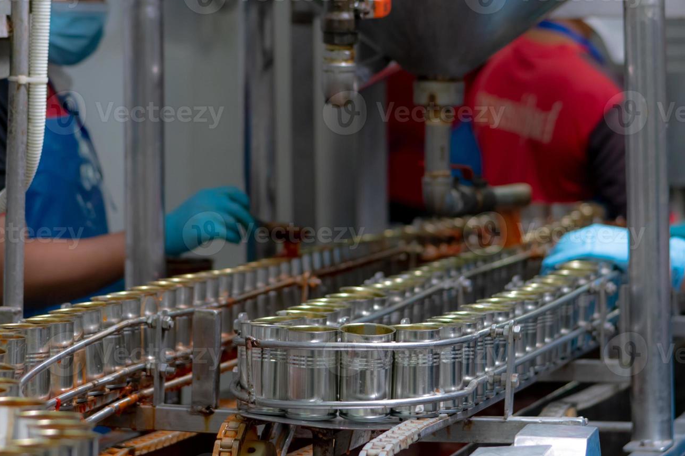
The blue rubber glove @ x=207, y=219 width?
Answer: around 9 centimetres
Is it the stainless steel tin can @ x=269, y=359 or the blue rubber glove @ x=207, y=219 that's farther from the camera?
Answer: the blue rubber glove
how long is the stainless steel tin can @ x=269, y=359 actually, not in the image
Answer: around 11 centimetres
